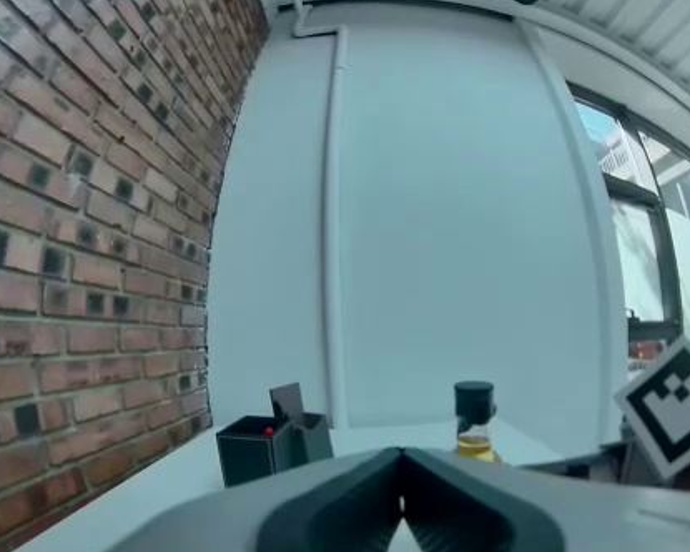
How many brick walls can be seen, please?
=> There is one brick wall.
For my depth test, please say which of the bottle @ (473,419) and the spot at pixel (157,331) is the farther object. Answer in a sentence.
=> Of the bottle @ (473,419) and the spot at pixel (157,331), the more remote from the camera is the spot at pixel (157,331).
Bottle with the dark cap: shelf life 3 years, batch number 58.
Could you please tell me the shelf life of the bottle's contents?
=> The shelf life is 3 years.
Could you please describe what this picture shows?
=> A gripper's dark fingers point towards a white surface holding dark open-topped containers and a dark-capped bottle of yellow liquid, with a brick wall to the left, a pale wall with a pipe behind, and windows to the right.
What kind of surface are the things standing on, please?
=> A flat white surface
